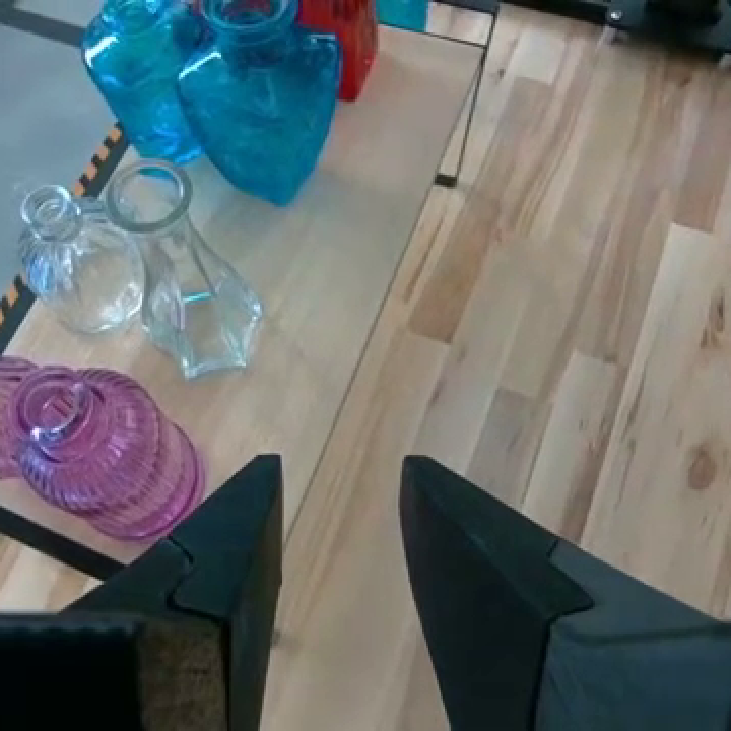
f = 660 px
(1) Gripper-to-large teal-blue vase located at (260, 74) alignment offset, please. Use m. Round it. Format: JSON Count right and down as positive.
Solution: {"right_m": -0.03, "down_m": -0.08}
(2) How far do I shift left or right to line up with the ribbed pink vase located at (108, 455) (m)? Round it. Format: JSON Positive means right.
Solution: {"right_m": -0.08}
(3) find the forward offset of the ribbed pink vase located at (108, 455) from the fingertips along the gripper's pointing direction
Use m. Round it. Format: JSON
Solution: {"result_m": 0.13}
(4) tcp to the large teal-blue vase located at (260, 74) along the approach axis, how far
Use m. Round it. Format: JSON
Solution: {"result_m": 0.26}
